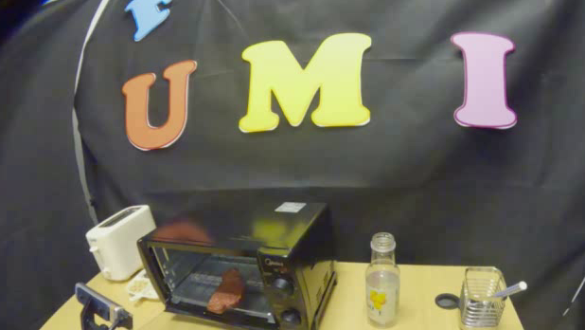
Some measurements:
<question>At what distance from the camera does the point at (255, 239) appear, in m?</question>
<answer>approx. 0.486 m</answer>
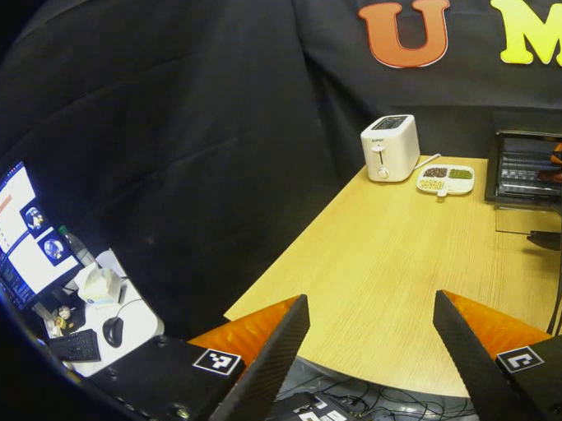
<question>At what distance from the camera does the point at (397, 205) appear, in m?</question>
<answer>approx. 0.589 m</answer>
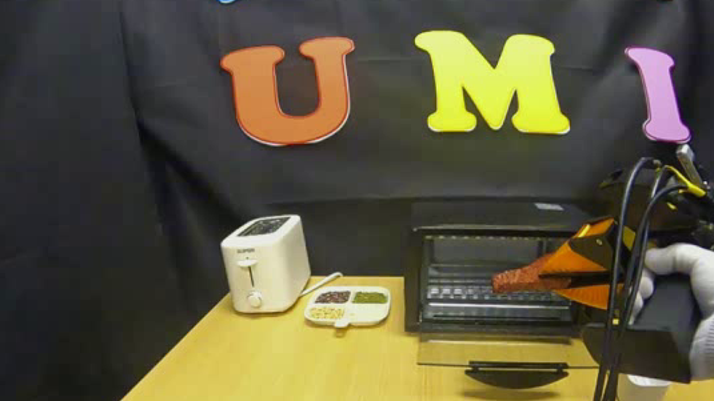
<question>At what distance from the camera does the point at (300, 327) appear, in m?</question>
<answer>approx. 0.700 m</answer>
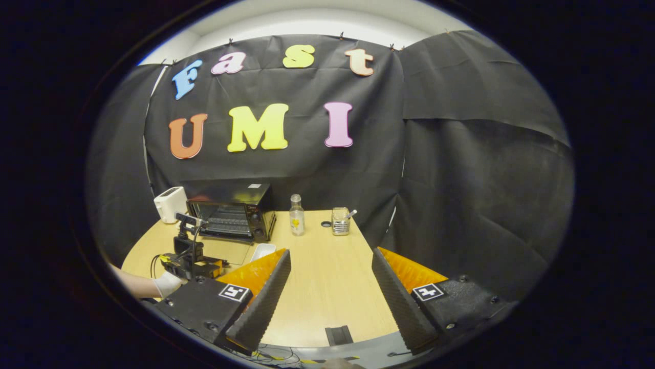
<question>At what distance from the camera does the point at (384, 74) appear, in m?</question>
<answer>approx. 0.751 m</answer>
